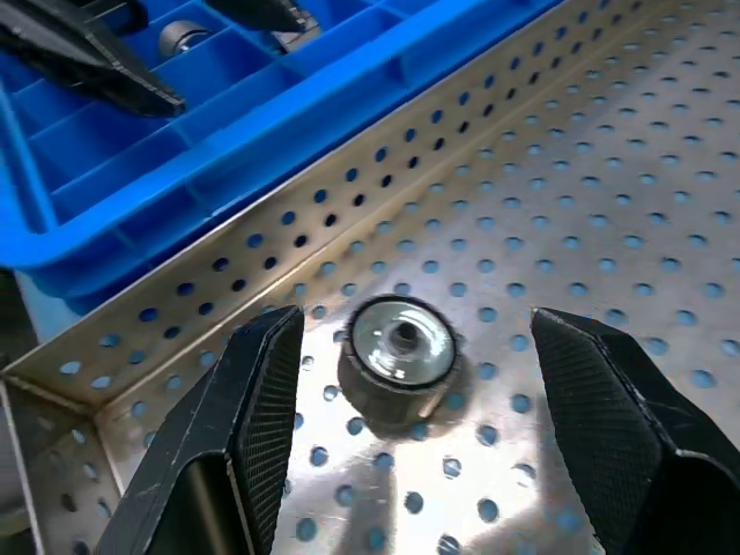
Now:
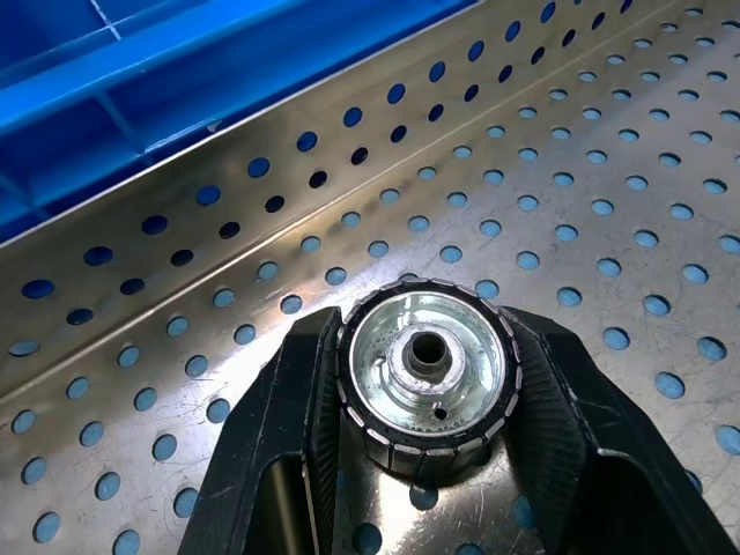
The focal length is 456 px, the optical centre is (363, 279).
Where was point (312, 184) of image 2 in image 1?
[327, 224]
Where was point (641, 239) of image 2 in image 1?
[571, 243]
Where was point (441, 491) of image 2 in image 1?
[431, 428]
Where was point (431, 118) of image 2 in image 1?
[410, 166]
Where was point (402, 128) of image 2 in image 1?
[389, 177]
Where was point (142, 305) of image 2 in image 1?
[212, 322]
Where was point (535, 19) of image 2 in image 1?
[481, 85]
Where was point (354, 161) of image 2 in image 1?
[355, 204]
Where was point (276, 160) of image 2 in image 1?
[300, 211]
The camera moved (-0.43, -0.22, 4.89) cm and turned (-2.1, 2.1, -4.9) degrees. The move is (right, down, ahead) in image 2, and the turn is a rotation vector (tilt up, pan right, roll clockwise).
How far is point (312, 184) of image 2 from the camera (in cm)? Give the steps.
Same point in image 1: (327, 224)
Lens distortion: small
With the camera's turn undone = (327, 224) rotated by (2.1, -2.1, 4.9) degrees = (316, 203)
Parallax in y = 203 − 184 = 19 px
Pixels from centre = 203 − 279 = -76 px
Depth = (focal length × move down − pixels from centre × move ahead) ÷ parallax = (456 × (-0.22) − (-76) × 4.89) ÷ 19 = (-100.32 − (-371.64)) ÷ 19 = 271.32 ÷ 19 = 14.3 cm
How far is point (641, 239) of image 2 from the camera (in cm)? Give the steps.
Same point in image 1: (571, 243)
Lens distortion: small
With the camera's turn undone = (571, 243) rotated by (2.1, -2.1, 4.9) degrees = (555, 244)
Parallax in x = 555 − 641 = -86 px
Pixels from centre = 555 − 363 = 192 px
Depth = (focal length × move right − pixels from centre × move ahead) ÷ parallax = (456 × (-0.43) − 192 × 4.89) ÷ (-86) = (-196.08 − 938.88) ÷ (-86) = -1134.96 ÷ (-86) = 13.2 cm
